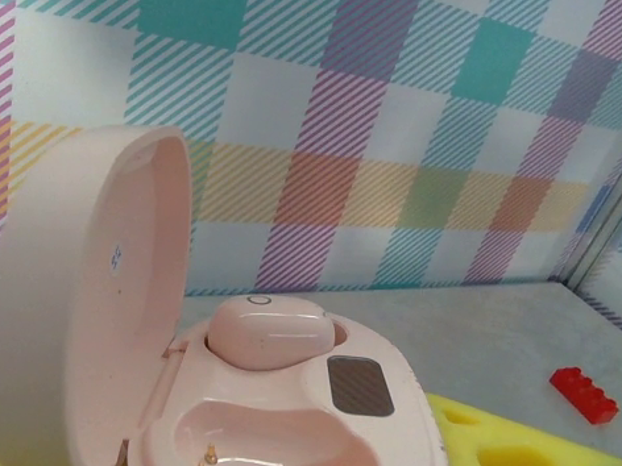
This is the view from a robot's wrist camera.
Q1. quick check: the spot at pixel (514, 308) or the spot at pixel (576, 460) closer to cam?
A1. spot at pixel (576, 460)

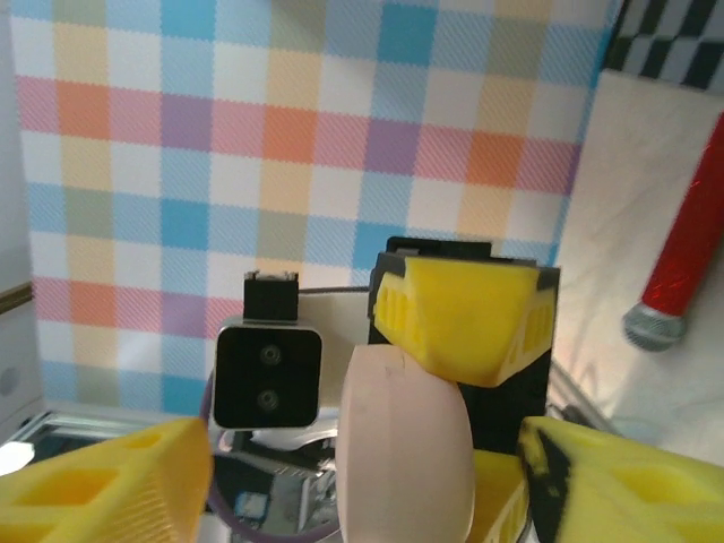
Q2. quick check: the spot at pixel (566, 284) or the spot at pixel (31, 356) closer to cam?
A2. spot at pixel (566, 284)

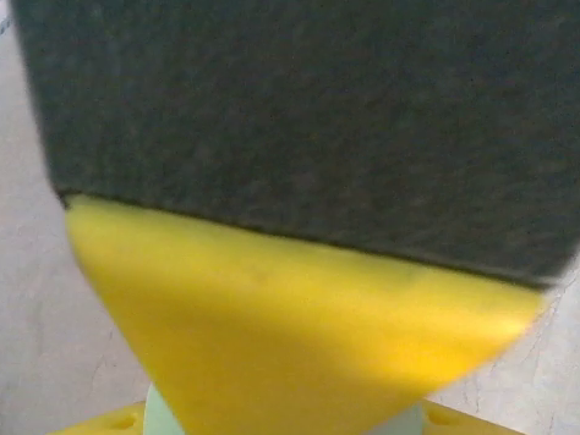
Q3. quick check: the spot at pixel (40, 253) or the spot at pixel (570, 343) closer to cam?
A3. spot at pixel (570, 343)

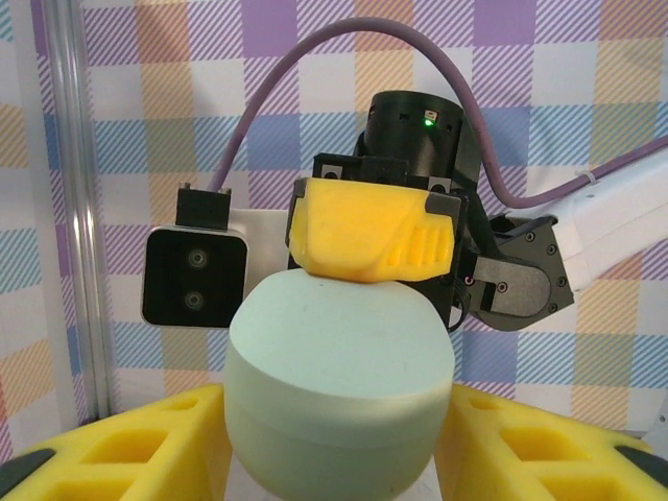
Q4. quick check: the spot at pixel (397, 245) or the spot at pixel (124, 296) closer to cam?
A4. spot at pixel (397, 245)

